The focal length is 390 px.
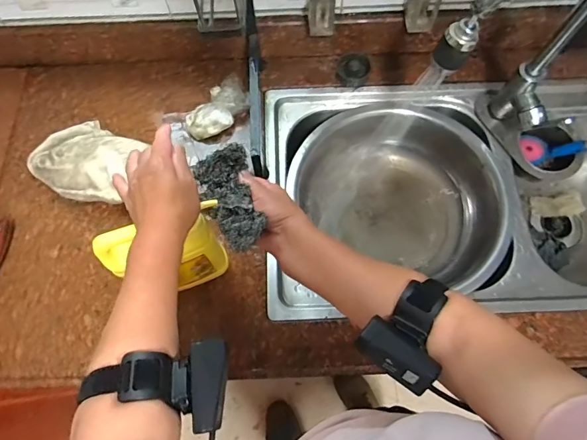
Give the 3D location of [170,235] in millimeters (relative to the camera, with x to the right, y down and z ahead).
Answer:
(-119, 15, 374)

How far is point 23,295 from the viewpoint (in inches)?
23.64

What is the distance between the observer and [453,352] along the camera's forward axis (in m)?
0.321

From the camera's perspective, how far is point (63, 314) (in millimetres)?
593

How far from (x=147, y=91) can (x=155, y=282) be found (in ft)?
1.688

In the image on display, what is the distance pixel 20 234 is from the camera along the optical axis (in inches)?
25.10

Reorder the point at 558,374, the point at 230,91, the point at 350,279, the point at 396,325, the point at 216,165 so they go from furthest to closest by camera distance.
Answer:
the point at 230,91 > the point at 216,165 > the point at 350,279 > the point at 396,325 > the point at 558,374

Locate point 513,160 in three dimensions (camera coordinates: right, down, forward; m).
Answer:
(0.398, -0.107, 0.700)

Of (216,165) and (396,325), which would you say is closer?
(396,325)

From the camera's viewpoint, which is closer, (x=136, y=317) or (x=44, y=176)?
(x=136, y=317)

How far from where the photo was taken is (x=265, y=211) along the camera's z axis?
44.2 centimetres

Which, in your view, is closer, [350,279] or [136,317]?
[136,317]

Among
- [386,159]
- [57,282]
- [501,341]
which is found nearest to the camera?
[501,341]

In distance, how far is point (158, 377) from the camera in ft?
0.977

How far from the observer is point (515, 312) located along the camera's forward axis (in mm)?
589

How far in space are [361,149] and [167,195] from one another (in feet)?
1.609

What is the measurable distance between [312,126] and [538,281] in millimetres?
467

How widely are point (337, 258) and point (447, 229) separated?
15.75 inches

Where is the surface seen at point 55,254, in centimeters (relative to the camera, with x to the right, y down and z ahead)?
(-38.3, 5.6, 62.3)

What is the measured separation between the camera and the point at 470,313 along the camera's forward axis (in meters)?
0.333

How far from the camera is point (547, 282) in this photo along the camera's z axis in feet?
2.038

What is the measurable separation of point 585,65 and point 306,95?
0.551 m

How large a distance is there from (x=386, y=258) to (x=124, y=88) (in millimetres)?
593
